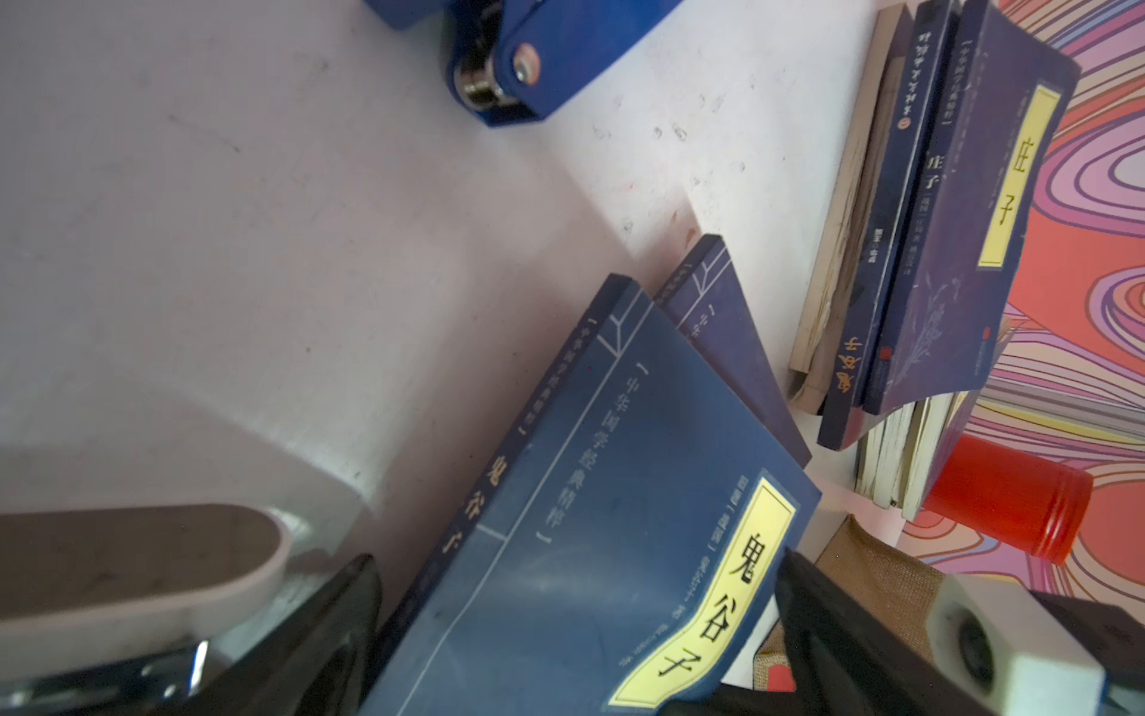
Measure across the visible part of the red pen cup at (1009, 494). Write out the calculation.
Actual span ≈ 9.9 cm
Endpoints: (993, 537), (1026, 453)
Apparent span = √((1026 - 993)² + (537 - 453)²) = 90 px
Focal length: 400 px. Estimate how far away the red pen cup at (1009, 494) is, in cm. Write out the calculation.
Depth = focal length · actual span / apparent span = 400 · 9.9 / 90 = 44.0 cm
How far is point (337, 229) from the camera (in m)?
0.084
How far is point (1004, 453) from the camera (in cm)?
47.9
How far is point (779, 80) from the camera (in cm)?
16.9
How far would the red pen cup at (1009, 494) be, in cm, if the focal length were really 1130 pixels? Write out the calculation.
Depth = focal length · actual span / apparent span = 1130 · 9.9 / 90 = 124.3 cm
